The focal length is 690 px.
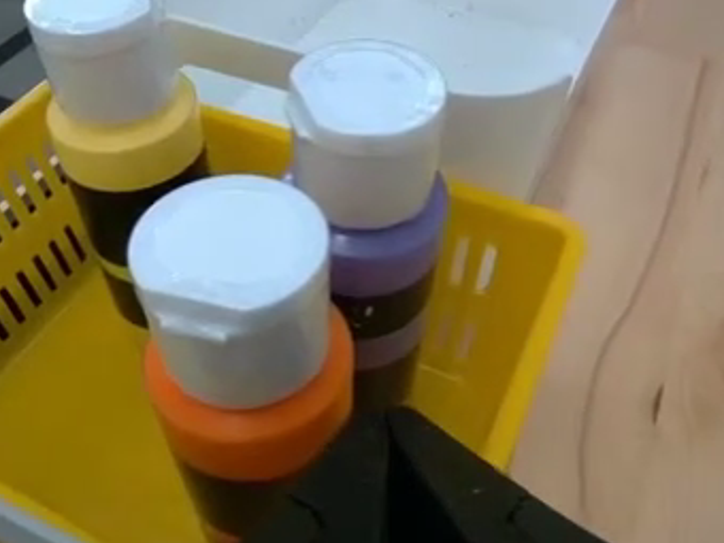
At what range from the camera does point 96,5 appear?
13.3 centimetres

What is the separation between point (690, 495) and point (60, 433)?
0.545ft

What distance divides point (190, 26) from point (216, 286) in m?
0.107

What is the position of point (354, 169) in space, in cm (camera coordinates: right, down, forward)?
(-0.1, -1.6, 11.3)

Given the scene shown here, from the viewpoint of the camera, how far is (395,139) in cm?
11.0

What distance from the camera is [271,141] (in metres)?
0.177

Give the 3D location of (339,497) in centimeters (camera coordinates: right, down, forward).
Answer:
(-0.2, 2.4, 7.2)

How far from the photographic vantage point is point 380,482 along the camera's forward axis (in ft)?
0.254

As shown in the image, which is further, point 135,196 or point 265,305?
point 135,196

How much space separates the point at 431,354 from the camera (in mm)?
195

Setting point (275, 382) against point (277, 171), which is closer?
point (275, 382)

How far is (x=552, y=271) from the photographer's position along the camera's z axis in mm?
159

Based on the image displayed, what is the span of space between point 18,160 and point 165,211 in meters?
0.121

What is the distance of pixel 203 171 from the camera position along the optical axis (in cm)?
16.4

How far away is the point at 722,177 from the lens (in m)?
0.263

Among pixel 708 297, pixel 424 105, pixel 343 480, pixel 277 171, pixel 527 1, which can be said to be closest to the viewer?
pixel 343 480

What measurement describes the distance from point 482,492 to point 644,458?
12.8 centimetres

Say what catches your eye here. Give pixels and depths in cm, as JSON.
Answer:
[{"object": "orange bottle", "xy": [243, 358], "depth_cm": 8.7}, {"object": "yellow bottle", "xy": [116, 79], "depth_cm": 13.6}, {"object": "purple bottle", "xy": [369, 156], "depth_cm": 11.2}]
